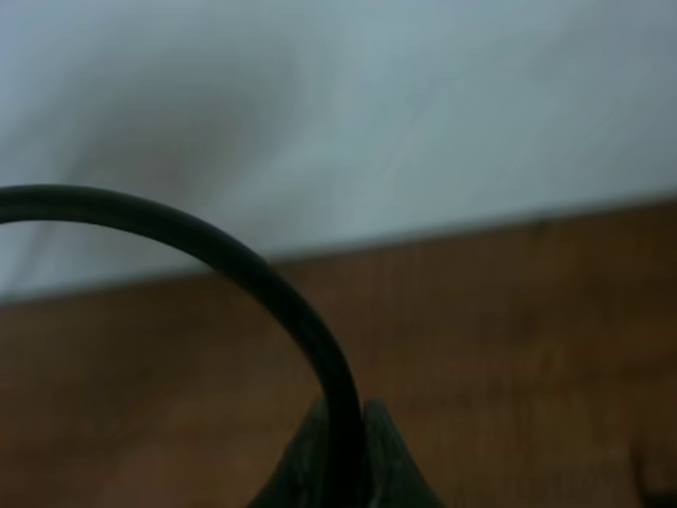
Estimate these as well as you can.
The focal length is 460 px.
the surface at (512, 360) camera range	0.26 m
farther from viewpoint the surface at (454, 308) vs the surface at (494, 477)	the surface at (454, 308)
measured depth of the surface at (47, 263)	0.32 m
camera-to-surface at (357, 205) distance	0.28 m
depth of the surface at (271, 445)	0.27 m
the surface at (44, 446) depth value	0.30 m
